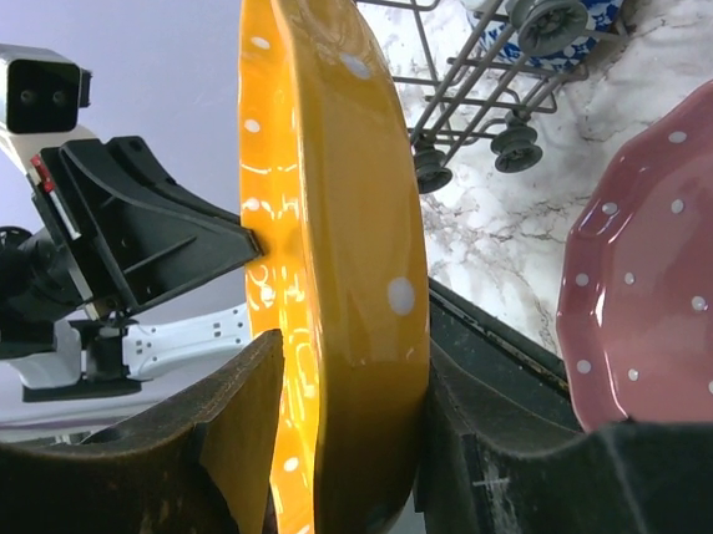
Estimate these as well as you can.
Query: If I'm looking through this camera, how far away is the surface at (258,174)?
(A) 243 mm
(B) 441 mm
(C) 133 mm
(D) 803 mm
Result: (A) 243 mm
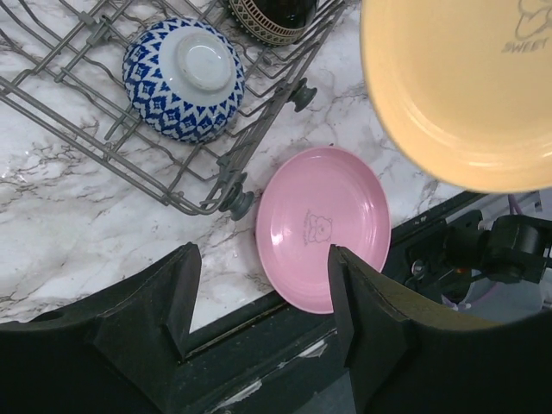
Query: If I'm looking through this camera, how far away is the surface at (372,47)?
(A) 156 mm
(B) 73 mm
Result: (A) 156 mm
